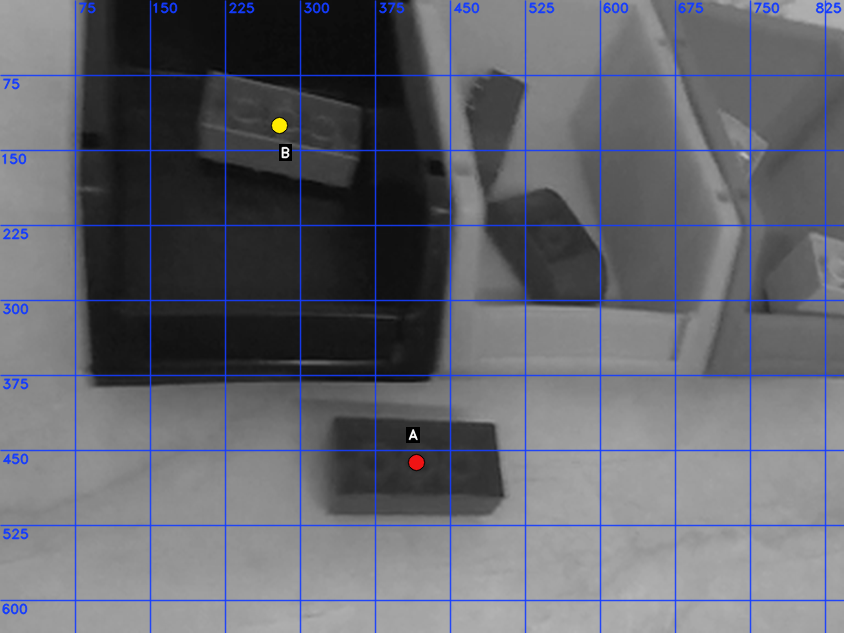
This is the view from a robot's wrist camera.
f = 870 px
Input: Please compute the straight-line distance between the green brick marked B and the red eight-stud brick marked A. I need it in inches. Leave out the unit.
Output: 6.4
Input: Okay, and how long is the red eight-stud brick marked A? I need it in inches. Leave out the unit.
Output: 2.6
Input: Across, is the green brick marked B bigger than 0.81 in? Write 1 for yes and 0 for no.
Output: 1
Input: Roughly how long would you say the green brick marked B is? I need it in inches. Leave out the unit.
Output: 2.6
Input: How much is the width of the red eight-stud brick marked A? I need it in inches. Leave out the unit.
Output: 1.4
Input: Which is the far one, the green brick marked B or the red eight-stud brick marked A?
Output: green brick
